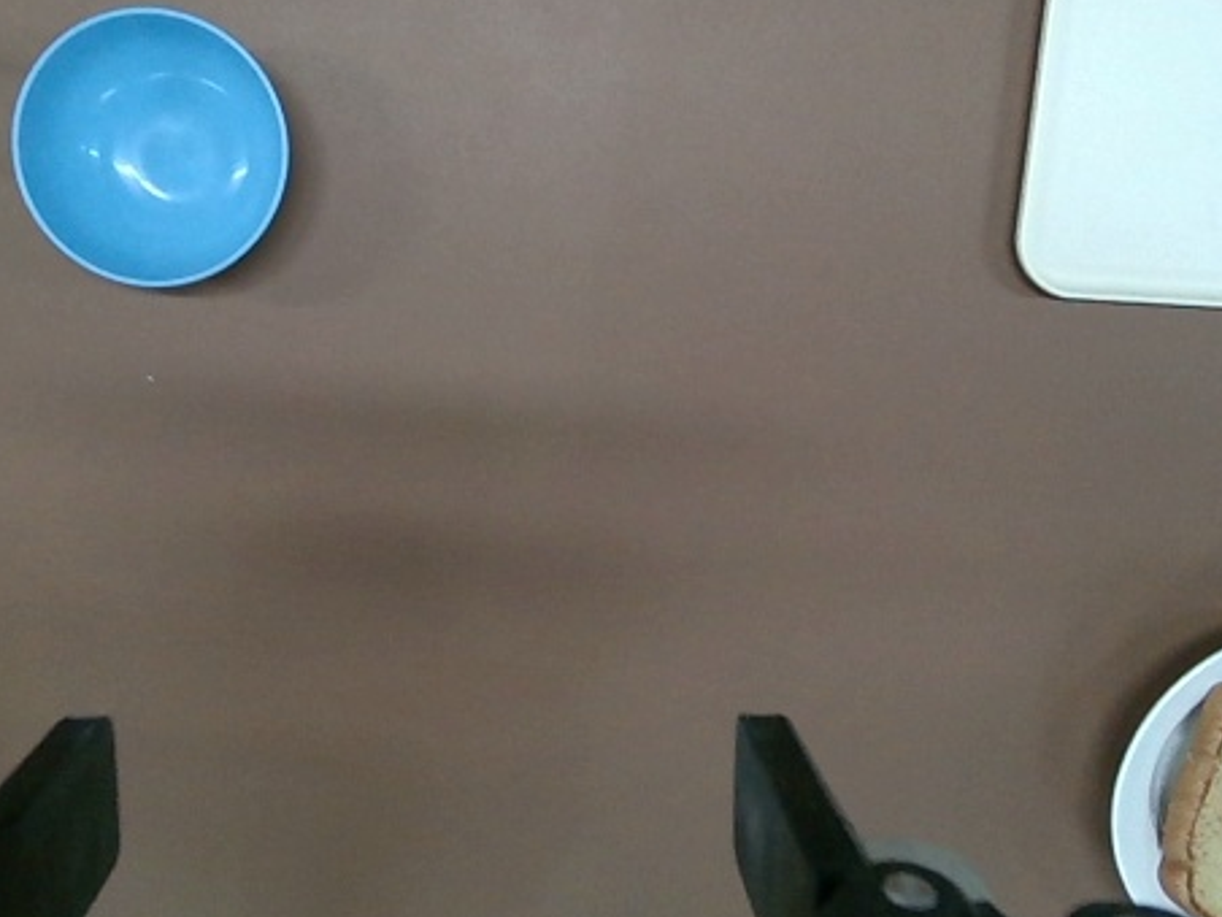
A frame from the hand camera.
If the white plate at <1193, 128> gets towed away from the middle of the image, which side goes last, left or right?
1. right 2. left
2
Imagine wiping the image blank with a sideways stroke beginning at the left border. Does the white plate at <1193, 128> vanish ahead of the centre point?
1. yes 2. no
2
